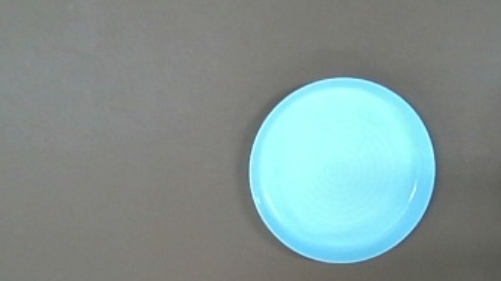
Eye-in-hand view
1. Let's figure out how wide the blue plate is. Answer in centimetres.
Something like 18.5 cm.
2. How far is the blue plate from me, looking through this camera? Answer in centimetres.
Looks like 58.8 cm.
